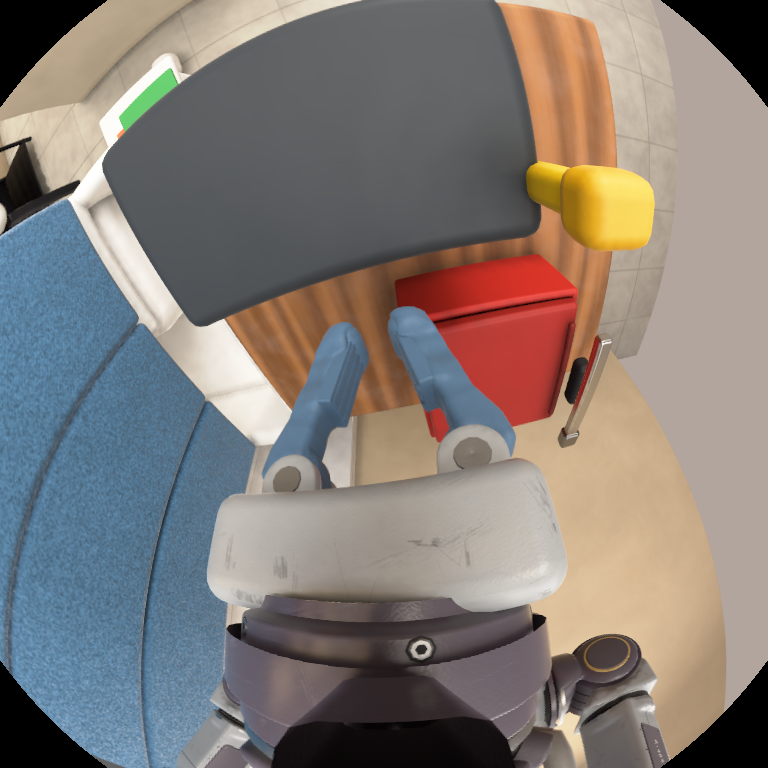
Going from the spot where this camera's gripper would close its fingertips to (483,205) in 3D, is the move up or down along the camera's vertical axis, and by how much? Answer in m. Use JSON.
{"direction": "up", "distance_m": 0.061}

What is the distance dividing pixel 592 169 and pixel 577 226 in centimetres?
2.1

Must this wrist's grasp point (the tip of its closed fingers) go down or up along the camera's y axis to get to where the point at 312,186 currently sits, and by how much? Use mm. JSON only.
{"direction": "up", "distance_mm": 65}

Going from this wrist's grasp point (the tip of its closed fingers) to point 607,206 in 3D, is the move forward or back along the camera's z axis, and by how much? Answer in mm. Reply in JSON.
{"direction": "back", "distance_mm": 66}

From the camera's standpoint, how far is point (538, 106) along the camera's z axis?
170 mm

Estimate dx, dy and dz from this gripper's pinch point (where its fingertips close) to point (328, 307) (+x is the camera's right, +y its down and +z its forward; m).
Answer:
(-0.072, -0.083, 0.250)

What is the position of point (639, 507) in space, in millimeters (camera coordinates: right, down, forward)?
(959, 464, 692)

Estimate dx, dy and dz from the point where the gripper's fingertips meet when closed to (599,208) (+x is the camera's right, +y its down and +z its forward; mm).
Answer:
(68, -32, -64)

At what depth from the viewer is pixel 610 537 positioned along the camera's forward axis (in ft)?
2.224

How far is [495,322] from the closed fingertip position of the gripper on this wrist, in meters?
0.179

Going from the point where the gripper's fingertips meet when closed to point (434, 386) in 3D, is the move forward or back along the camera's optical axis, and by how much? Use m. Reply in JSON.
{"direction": "back", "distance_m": 0.035}

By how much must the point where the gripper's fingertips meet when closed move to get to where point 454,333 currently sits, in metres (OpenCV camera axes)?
(0.070, -0.028, 0.144)

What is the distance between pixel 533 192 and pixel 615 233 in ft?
0.170

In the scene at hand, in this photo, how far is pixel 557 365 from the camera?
0.300 m

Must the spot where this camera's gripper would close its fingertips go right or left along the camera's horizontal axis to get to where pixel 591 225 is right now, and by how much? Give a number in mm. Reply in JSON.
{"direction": "right", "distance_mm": 68}

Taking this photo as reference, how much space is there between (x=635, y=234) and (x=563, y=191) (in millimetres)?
29

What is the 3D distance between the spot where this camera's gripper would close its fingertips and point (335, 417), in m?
0.042

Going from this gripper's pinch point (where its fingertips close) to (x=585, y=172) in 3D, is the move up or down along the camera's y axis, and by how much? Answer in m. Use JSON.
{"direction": "up", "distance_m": 0.044}

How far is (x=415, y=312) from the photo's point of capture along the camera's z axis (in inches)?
4.15

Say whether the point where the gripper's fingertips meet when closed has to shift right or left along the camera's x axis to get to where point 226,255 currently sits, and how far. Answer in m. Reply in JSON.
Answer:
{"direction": "left", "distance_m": 0.078}
